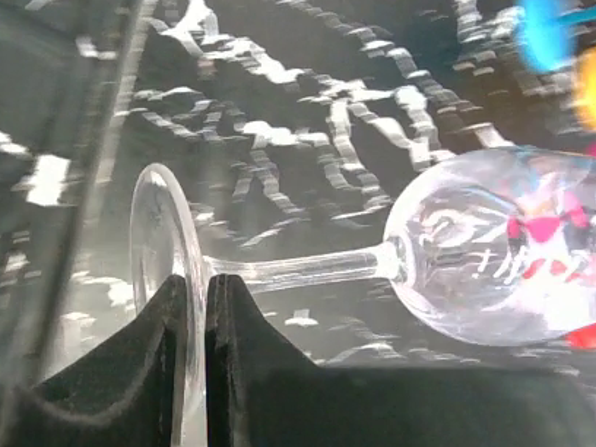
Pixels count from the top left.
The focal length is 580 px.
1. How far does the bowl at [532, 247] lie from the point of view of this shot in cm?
18.8
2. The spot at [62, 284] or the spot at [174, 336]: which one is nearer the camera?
spot at [174, 336]
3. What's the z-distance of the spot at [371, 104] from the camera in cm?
35.3
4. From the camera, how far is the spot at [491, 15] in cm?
43.2
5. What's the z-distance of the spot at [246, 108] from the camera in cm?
29.4
